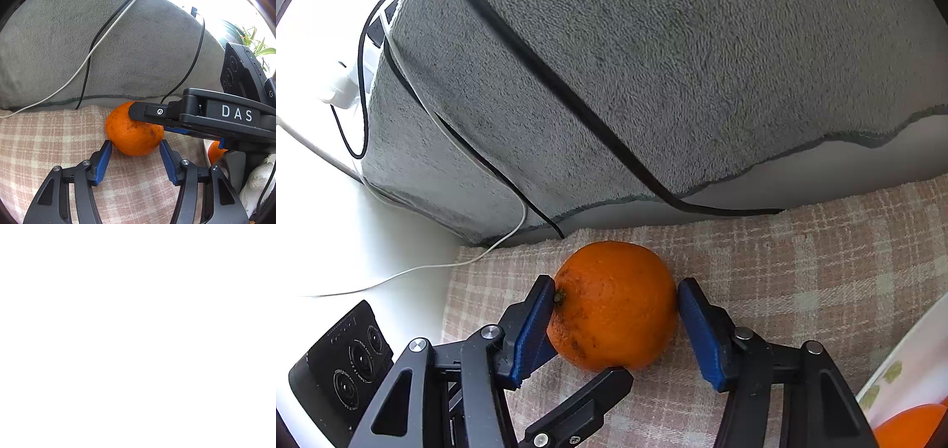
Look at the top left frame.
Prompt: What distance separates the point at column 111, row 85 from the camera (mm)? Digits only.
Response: 159

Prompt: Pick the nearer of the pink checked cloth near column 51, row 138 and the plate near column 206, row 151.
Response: pink checked cloth

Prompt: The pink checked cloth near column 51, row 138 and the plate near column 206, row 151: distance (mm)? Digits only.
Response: 243

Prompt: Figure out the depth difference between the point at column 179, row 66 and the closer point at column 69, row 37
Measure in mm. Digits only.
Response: 82

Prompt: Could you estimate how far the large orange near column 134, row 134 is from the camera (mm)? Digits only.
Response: 105

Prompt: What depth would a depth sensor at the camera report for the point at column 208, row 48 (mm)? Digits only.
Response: 136

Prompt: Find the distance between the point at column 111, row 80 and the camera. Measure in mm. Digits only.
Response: 152

